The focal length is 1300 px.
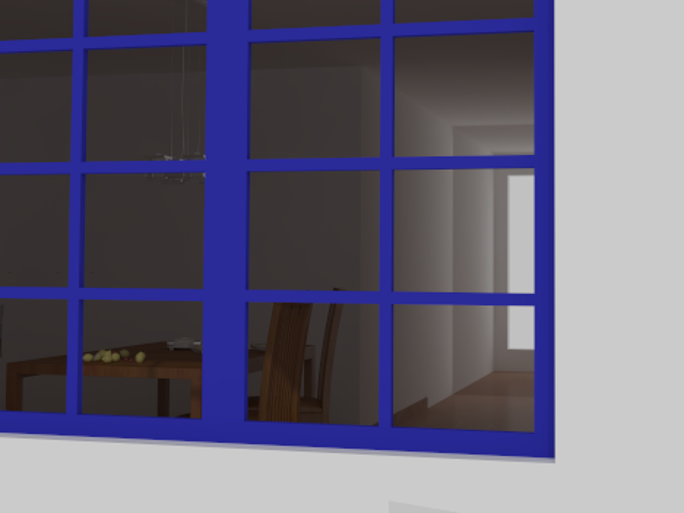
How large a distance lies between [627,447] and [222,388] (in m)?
1.02

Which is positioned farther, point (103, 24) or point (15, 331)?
point (15, 331)

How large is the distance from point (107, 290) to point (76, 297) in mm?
90

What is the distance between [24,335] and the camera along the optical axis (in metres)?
9.11

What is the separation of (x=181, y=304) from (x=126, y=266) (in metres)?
0.48

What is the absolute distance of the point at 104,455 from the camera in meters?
3.34

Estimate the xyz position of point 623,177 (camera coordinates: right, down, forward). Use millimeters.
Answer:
(654, -184, 3025)

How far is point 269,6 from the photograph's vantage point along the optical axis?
21.6ft

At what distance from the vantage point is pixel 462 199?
41.7 feet

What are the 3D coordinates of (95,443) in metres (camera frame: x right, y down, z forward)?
(-0.63, 0.48, 3.34)

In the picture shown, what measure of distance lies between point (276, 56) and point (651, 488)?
5564 mm

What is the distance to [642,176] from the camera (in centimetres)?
302

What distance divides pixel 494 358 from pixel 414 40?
7.91 meters

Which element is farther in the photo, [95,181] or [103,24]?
[95,181]

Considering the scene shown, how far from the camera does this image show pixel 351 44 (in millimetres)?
7708

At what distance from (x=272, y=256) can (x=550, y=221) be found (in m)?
5.60

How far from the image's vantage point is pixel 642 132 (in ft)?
9.89

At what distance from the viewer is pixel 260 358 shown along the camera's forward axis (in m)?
6.19

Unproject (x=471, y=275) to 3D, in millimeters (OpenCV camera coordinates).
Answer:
(1317, 191, 13269)

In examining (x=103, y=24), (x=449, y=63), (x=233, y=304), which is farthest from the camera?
(x=449, y=63)

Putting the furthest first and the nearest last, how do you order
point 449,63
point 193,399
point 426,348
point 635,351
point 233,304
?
1. point 426,348
2. point 449,63
3. point 193,399
4. point 233,304
5. point 635,351

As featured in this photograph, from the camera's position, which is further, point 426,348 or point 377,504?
point 426,348

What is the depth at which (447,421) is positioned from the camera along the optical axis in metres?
9.95
